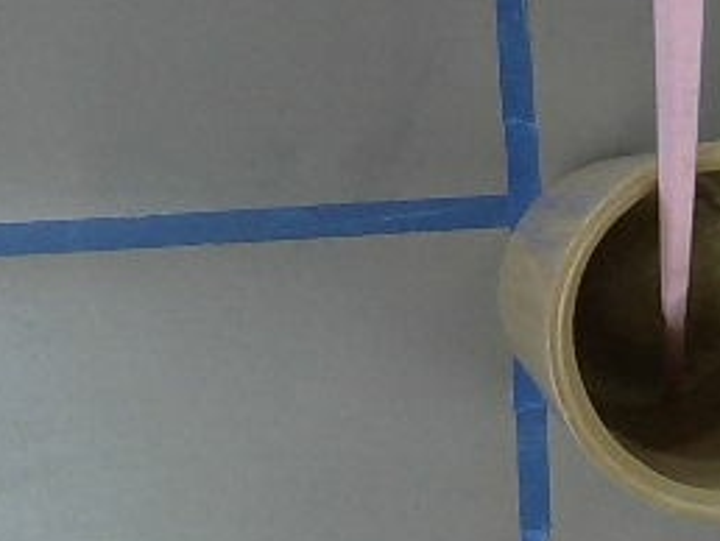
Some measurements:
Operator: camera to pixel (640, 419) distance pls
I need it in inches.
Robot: 14.8 in
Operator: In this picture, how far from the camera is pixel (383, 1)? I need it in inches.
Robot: 15.6 in
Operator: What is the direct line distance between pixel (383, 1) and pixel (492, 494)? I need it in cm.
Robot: 15.4 cm
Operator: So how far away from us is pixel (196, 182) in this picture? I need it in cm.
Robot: 40.1 cm
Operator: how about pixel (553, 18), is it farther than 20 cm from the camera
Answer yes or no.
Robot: yes
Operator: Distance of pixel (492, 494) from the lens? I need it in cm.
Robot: 40.4 cm
